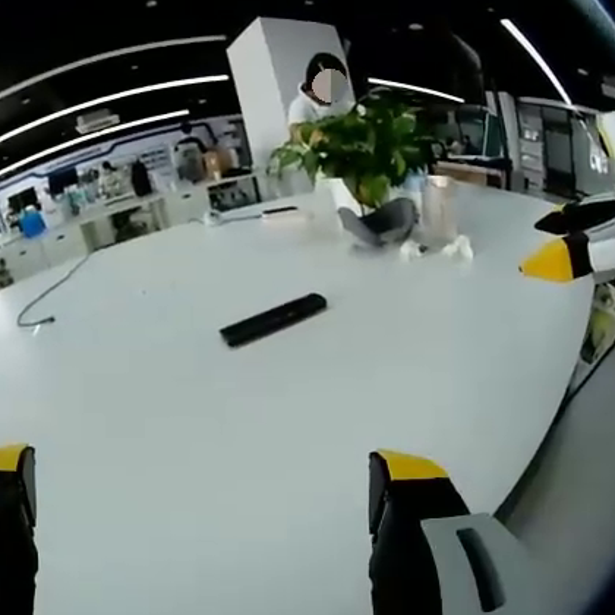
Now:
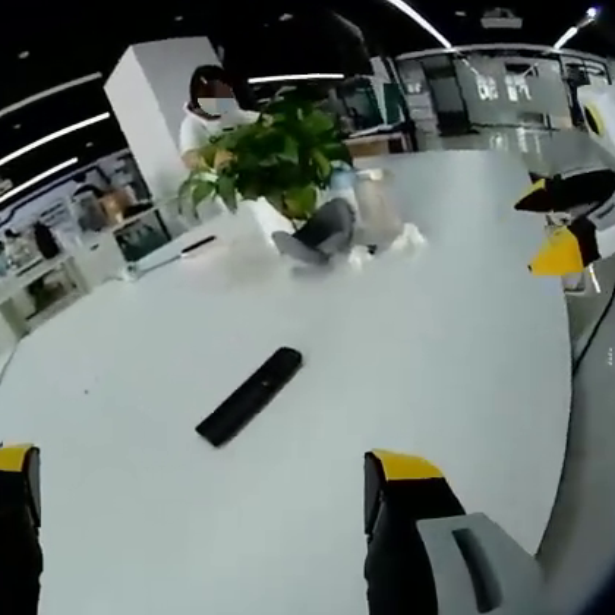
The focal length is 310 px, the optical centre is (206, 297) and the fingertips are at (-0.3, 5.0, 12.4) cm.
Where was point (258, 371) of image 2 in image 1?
[287, 304]
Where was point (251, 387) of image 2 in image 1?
[277, 313]
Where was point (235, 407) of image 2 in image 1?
[257, 324]
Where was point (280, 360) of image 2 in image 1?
[307, 301]
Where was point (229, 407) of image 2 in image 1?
[252, 322]
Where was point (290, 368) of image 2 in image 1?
[314, 308]
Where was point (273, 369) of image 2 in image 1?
[300, 306]
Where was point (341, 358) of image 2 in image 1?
[361, 314]
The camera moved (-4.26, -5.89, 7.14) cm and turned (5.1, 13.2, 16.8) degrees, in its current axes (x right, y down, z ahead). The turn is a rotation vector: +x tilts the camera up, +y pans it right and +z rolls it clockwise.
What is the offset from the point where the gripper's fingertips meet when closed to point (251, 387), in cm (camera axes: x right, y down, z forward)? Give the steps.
Match in image 1: (277, 313)
Lens distortion: small
Corrected for the turn = (277, 313) rotated by (-5.1, -13.2, -16.8) degrees = (211, 329)
Parallax in y = 329 - 387 = -58 px
Pixels from centre = 329 - 297 = 32 px
Depth = (focal length · move down - pixels from centre · move ahead) / parallax = (310 · (-5.89) - 32 · 7.14) / (-58) = (-1825.9 - 228.48) / (-58) = -2054.38 / (-58) = 35.4 cm
Right of the camera ≈ 5.2 cm
Down from the camera ≈ 10.7 cm
Offset = (right, down, depth) - fingertips = (5.2, 10.7, 35.4) - (-0.3, 5.0, 12.4) = (5.5, 5.7, 23.0) cm
Would closing now pinch that exact spot? no
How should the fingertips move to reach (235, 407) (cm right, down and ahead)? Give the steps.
Match in image 1: (257, 324)
Lens distortion: too large to triangulate
Depth ≈ 32.8 cm
Right of the camera ≈ 3.1 cm
Down from the camera ≈ 12.3 cm
Offset = (right, down, depth) - fingertips = (3.1, 12.3, 32.8) - (-0.3, 5.0, 12.4) = (3.4, 7.3, 20.4) cm
Would closing now pinch that exact spot? no
